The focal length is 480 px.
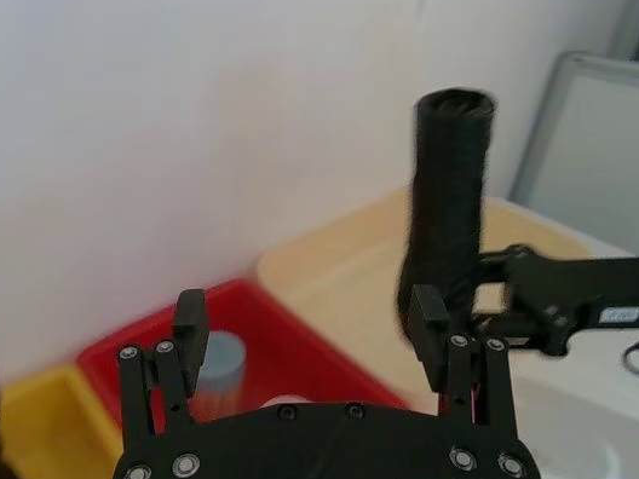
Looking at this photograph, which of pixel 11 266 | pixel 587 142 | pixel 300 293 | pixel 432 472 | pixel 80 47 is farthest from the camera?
pixel 587 142

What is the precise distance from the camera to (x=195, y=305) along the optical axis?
0.159 m

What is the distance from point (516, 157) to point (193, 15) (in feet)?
2.362

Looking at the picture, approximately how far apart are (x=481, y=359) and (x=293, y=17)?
0.366 metres

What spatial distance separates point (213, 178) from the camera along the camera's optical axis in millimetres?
431

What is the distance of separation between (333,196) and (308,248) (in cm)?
6.8

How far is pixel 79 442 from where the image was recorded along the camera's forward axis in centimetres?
39.0

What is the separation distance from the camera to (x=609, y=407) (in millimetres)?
475

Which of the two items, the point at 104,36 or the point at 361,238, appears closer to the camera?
the point at 104,36

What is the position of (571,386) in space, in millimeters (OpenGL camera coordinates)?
(259, -152, -493)

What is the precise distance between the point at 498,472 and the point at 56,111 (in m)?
0.332

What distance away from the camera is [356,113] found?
0.534 metres

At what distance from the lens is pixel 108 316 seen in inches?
16.15

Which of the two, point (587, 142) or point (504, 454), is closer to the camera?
point (504, 454)

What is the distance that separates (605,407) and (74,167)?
0.527 metres

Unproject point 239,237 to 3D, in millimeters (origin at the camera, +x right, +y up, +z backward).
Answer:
(-82, 2, -485)

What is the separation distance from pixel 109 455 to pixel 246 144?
0.279 m

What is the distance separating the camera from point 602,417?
1.519 feet

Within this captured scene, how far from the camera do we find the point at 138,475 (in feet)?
0.310

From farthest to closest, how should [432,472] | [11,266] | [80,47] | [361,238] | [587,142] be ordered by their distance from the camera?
[587,142]
[361,238]
[11,266]
[80,47]
[432,472]

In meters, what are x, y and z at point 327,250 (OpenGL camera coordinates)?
(0.009, -0.015, -0.591)

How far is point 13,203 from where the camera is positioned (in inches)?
12.50

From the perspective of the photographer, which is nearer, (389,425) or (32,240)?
(389,425)
